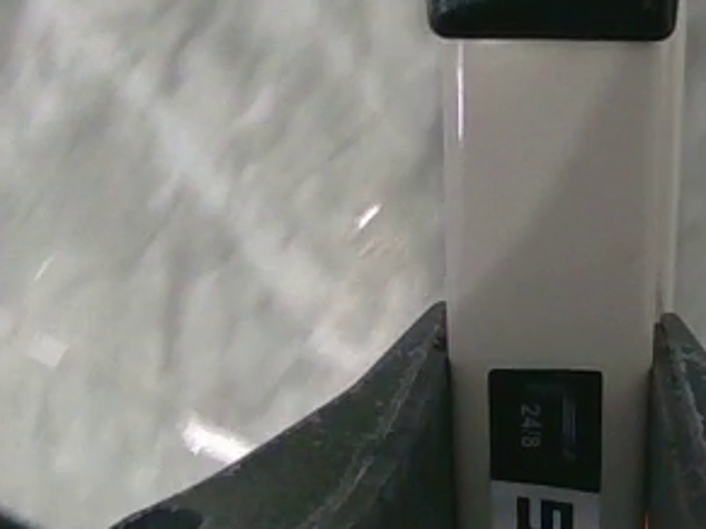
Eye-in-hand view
Which one's nearer, the spot at pixel (488, 120) or the spot at pixel (124, 6)? the spot at pixel (488, 120)
Quick one: depth of the spot at pixel (270, 256), in centimeters? Roughly is fine. 17 centimeters
Is the gap between the camera and the spot at pixel (656, 200) smaller than 20 centimeters? yes
How much distance separates the camera from the spot at pixel (639, 309), in centimeters? Roughly is fine. 11 centimeters
Looking at this photo, what's the depth of the spot at pixel (430, 124), in centimeters? Roughly is fine. 16 centimeters
depth of the spot at pixel (154, 294)
Use centimeters. Roughly is fine. 17 centimeters
Now find how far the spot at pixel (270, 256) is from the spot at pixel (154, 294). Use centimeters. Roughly is fine. 2 centimeters
